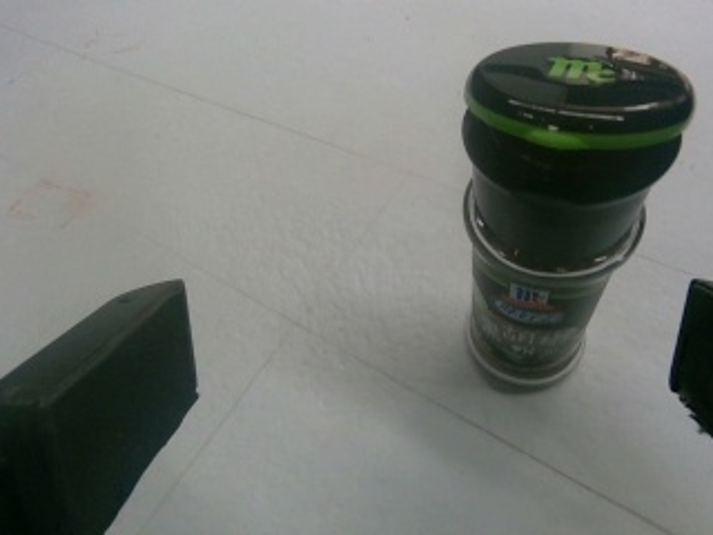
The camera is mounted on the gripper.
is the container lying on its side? no, it's standing upright.
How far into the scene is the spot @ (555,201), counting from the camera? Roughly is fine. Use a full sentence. The distance from the camera to the spot @ (555,201) comes out to 9 cm.
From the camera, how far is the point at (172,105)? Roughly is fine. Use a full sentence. Looking through the camera, the point at (172,105) is about 30 cm away.
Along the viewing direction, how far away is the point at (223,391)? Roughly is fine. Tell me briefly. The depth of the point at (223,391) is 19 cm.
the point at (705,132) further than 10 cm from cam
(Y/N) Y
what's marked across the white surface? thin straight lines
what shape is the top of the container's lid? round
